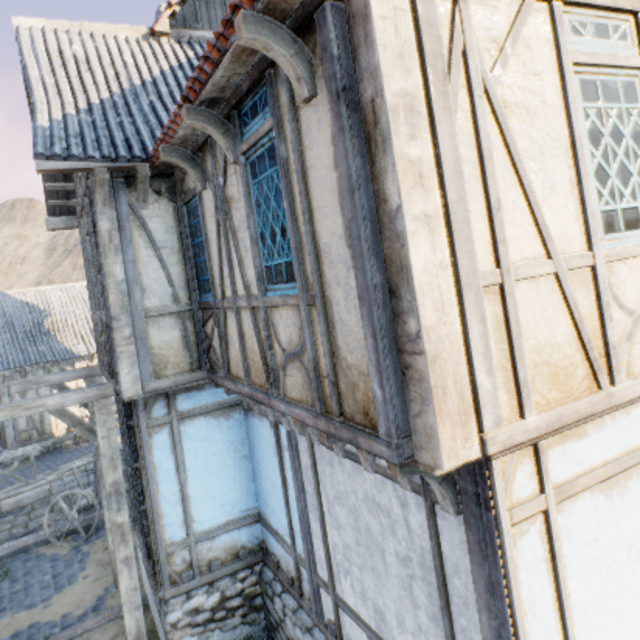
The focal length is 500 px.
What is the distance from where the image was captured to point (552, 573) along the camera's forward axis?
3.70m

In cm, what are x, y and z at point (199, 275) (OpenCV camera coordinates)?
(-165, -62, 659)

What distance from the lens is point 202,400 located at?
7.52 metres

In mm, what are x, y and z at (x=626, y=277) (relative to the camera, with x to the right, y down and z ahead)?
(2242, -337, 3804)

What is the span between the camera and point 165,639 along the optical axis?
741 cm

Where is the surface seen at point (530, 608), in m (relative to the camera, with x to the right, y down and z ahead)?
(1.36, 1.87, 3.60)

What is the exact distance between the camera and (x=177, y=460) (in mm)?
7325

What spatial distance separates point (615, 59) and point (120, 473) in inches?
290

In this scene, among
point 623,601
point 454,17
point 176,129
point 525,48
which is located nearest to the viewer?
point 454,17

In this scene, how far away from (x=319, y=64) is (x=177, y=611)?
728 cm

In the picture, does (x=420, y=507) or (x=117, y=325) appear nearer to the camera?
(x=420, y=507)

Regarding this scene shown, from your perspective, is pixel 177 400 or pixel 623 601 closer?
pixel 623 601

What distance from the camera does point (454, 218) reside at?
9.75 ft

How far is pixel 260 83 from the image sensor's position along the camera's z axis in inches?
155

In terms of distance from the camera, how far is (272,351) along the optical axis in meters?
4.70

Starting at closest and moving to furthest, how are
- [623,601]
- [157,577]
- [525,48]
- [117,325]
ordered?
[525,48]
[623,601]
[117,325]
[157,577]

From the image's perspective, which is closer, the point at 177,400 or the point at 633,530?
the point at 633,530

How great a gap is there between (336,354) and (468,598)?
1961mm

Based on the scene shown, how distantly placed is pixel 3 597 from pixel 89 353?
37.9 ft

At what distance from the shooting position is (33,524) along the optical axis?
604 inches

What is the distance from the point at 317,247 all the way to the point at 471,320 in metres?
1.20

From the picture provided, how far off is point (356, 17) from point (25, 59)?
634cm

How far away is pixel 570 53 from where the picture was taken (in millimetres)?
3486
